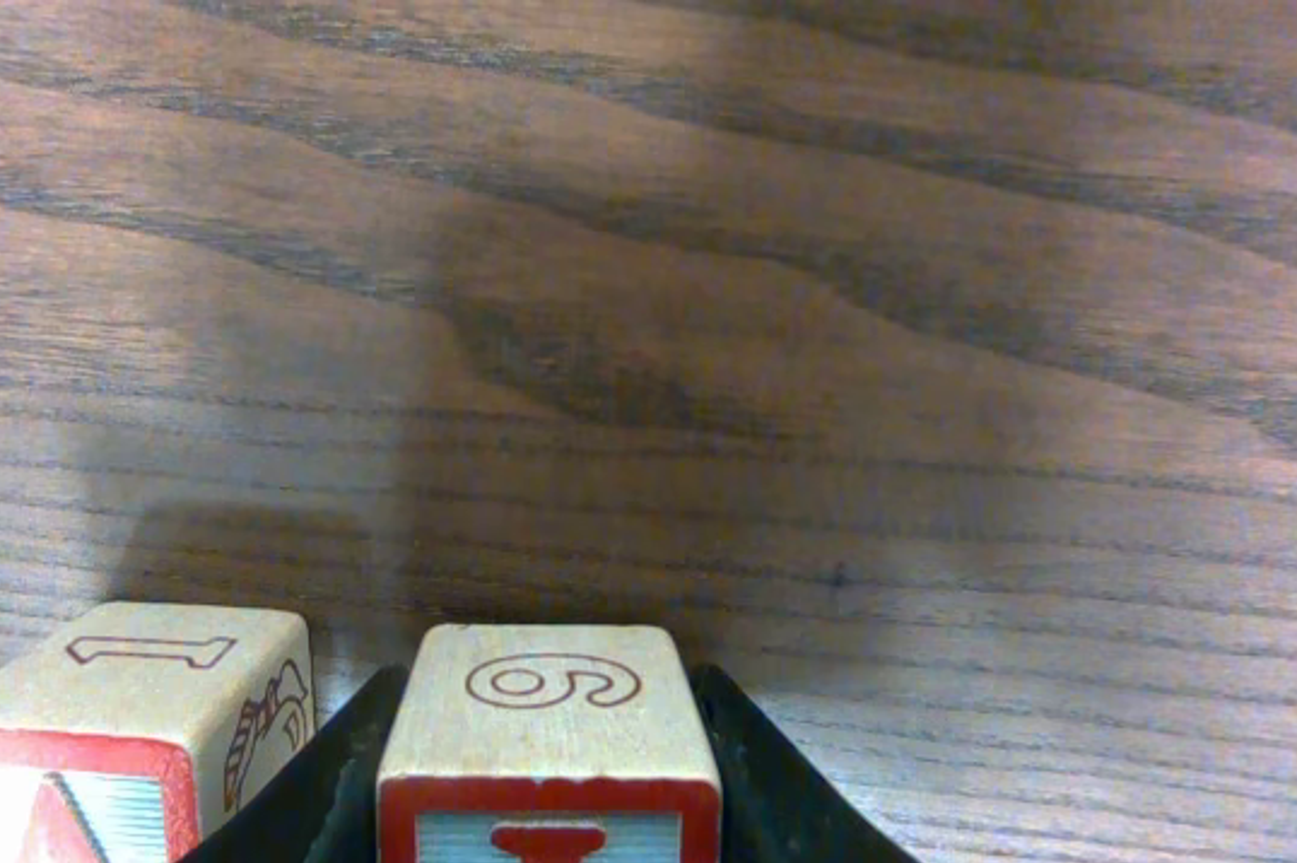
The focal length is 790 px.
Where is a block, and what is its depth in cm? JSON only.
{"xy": [548, 772], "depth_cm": 6.6}
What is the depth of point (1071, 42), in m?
0.082
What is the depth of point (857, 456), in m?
0.093
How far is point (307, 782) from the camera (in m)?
0.068
